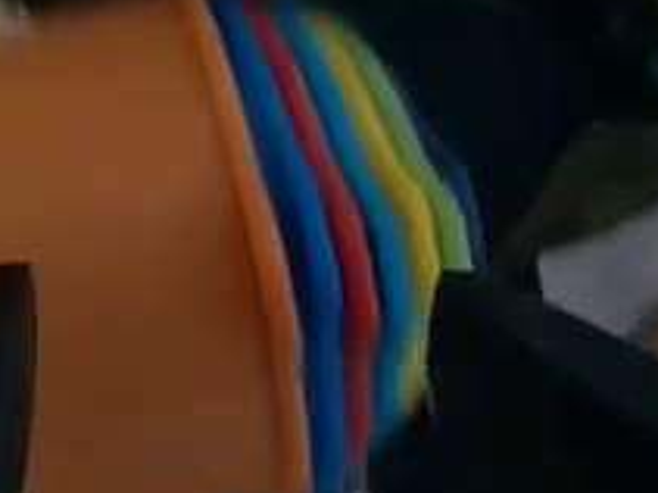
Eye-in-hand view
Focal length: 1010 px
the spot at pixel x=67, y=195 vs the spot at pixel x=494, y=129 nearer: the spot at pixel x=67, y=195
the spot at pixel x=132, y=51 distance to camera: 14 centimeters
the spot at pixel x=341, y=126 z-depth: 14 centimeters
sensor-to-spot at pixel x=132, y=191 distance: 13 centimeters
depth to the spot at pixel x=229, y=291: 13 centimeters
